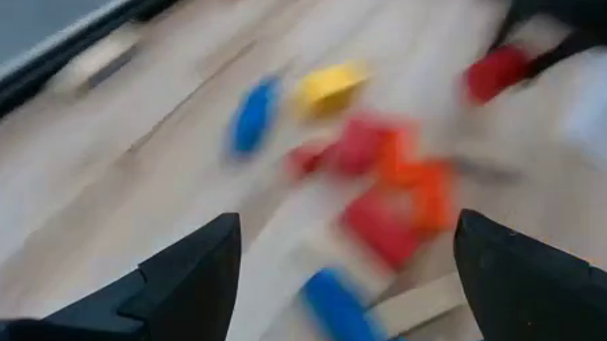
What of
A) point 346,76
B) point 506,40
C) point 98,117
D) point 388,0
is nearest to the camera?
point 506,40

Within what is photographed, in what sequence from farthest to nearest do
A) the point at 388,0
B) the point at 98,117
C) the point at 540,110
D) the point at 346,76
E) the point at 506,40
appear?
1. the point at 388,0
2. the point at 540,110
3. the point at 346,76
4. the point at 98,117
5. the point at 506,40

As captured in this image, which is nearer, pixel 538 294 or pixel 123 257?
pixel 538 294

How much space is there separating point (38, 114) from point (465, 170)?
39.5 centimetres

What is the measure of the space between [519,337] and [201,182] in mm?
310

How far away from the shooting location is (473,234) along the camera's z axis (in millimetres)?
94

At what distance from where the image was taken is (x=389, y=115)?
45.1cm

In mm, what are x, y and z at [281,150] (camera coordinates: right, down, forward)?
(-20, -19, 397)

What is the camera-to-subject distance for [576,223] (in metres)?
0.425

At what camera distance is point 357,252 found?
0.341m

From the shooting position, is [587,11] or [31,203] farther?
[31,203]

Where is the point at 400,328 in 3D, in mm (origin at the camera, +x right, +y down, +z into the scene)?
(70, 114, 316)

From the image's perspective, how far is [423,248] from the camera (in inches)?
14.67

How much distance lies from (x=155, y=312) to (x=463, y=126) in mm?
453

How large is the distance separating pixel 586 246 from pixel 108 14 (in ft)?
1.687

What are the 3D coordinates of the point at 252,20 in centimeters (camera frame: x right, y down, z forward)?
(-5.8, -16.9, 48.5)

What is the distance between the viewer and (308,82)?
1.343 ft

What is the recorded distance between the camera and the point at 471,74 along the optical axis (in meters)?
0.304

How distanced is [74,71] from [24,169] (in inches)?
3.78

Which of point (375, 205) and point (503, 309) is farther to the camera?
point (375, 205)

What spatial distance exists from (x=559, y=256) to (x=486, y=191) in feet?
1.209

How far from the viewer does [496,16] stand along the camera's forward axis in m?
0.602

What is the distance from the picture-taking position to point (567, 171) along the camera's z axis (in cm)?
46.1
